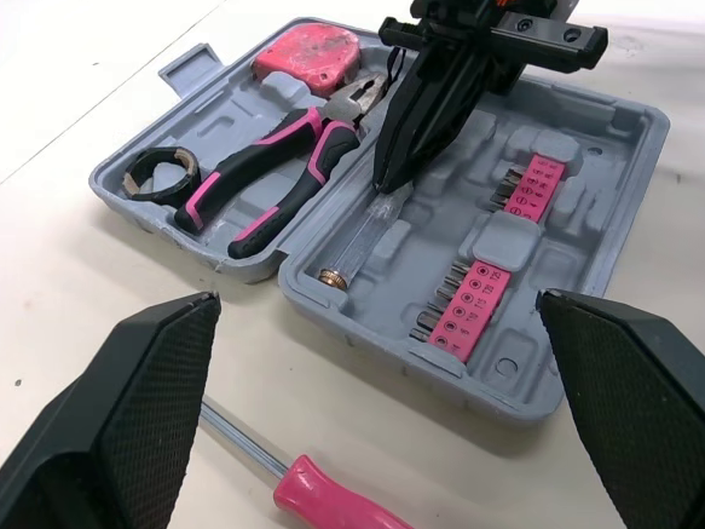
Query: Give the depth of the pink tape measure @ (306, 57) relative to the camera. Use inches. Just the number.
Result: 12.3
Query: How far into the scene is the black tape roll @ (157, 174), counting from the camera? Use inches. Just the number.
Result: 10.4
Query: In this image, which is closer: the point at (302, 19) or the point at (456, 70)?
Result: point at (456, 70)
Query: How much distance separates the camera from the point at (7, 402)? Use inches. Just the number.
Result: 8.1
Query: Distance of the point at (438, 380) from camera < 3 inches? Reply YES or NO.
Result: NO
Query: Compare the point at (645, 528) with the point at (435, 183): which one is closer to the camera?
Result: point at (645, 528)
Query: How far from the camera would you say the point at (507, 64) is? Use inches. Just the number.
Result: 8.8
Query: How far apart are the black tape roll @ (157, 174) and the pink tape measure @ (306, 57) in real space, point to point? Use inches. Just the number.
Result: 4.9
